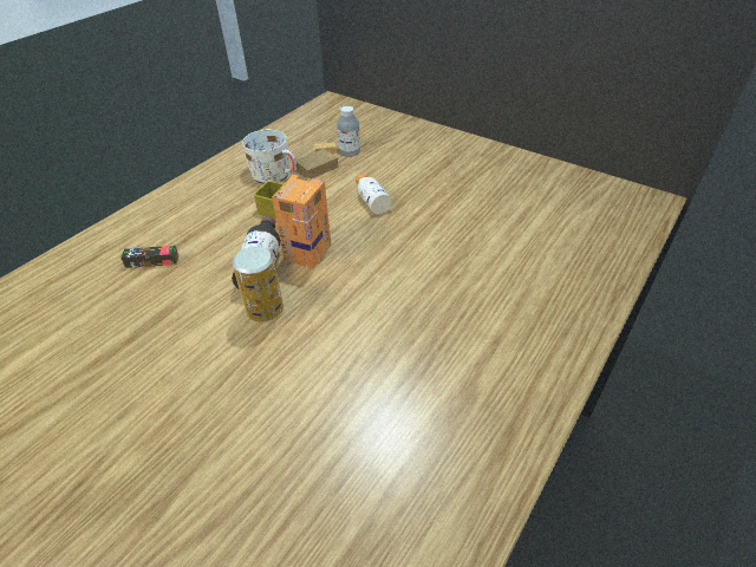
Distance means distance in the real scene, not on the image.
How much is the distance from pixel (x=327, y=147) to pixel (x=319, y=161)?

about 7.9 centimeters

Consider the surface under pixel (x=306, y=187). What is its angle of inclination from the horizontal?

about 0°

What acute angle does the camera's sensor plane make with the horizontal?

about 46°

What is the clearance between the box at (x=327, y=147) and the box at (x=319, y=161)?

about 1.7 centimeters

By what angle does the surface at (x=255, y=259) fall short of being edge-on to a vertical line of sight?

about 90°

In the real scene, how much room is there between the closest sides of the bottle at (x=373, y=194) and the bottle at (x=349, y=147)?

about 14.1 centimeters

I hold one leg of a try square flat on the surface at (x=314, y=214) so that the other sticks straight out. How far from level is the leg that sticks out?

about 0°

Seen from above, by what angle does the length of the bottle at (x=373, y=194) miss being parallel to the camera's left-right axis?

about 66°

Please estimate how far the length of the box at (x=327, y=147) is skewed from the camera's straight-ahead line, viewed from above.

about 82°

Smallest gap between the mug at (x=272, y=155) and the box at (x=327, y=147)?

about 8.3 centimeters

